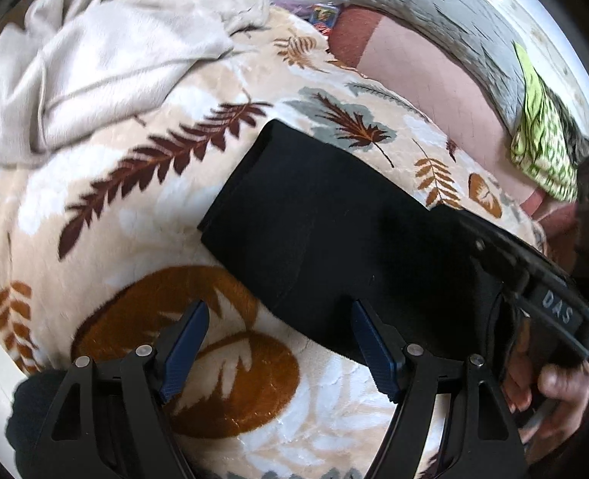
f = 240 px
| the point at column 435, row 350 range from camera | 6 in |
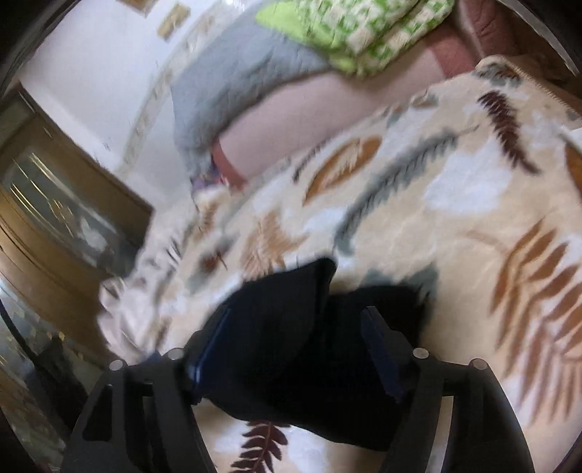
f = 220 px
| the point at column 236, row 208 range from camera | 22 in |
